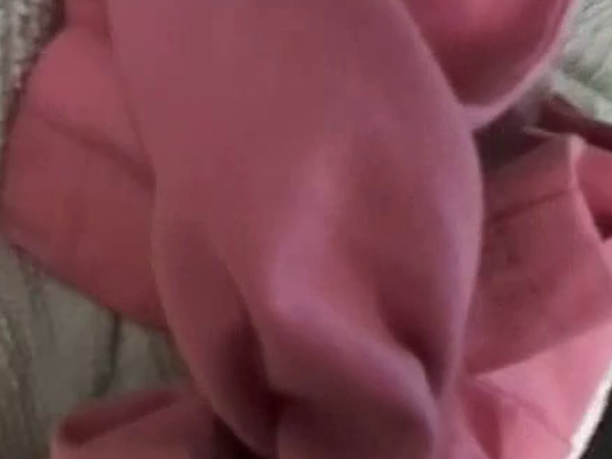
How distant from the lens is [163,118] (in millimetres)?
122

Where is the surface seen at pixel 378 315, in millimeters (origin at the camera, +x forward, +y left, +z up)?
(122, -8, -10)

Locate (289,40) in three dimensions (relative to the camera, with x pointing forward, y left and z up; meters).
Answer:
(0.120, 0.002, 0.021)

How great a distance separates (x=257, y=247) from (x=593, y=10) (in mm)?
157

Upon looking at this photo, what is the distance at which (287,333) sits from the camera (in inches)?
4.57

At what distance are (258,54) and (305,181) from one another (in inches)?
0.61

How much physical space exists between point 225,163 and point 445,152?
0.080 feet

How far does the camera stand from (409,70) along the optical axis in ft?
0.394

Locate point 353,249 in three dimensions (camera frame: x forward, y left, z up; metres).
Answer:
(0.121, -0.005, -0.002)

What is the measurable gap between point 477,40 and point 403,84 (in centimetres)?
3.6

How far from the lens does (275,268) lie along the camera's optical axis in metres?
0.117

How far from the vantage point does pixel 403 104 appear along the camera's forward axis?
0.120 metres

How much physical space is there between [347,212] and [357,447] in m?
0.027

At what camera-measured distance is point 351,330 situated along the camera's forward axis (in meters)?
0.119

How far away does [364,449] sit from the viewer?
0.388ft

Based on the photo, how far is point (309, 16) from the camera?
0.395 ft

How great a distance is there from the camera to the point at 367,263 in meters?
0.121

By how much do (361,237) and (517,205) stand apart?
0.055 meters
